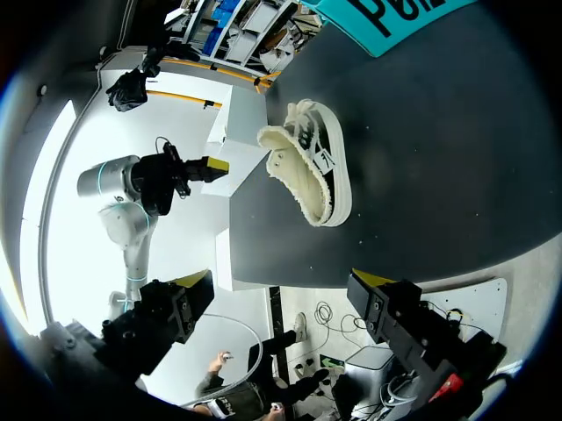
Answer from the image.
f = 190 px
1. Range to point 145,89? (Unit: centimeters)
91cm
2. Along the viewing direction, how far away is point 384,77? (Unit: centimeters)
22cm
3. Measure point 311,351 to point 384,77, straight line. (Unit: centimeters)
178cm
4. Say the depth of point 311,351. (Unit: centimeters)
123cm
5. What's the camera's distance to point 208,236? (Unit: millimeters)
1545mm
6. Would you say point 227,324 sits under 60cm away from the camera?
no
